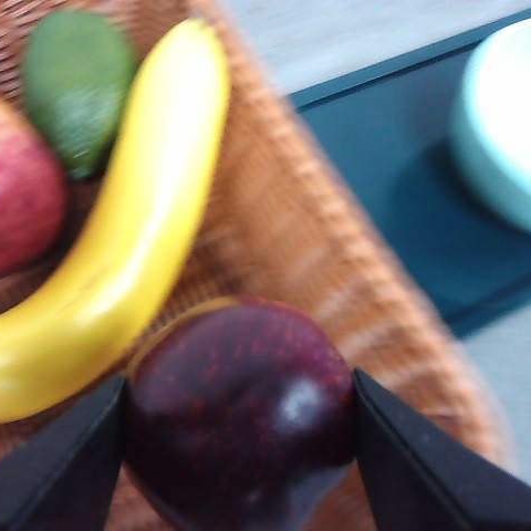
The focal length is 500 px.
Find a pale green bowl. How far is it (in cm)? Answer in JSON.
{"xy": [518, 126], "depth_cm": 29.5}
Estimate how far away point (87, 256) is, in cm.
20.4
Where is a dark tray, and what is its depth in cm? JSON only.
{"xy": [378, 118], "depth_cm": 29.7}
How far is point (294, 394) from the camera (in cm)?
9.9
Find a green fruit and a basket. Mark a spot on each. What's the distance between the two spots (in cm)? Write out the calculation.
Green fruit: at (79, 66), depth ≈ 22.0 cm
Basket: at (288, 237), depth ≈ 22.8 cm
Offset in the image plane ≈ 11.8 cm
Depth offset = 22.8 − 22.0 = 0.8 cm
Distance = √(offset in the image plane² + depth offset²) = √(11.8² + 0.8²) = 11.8 cm
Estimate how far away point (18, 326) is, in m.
0.176
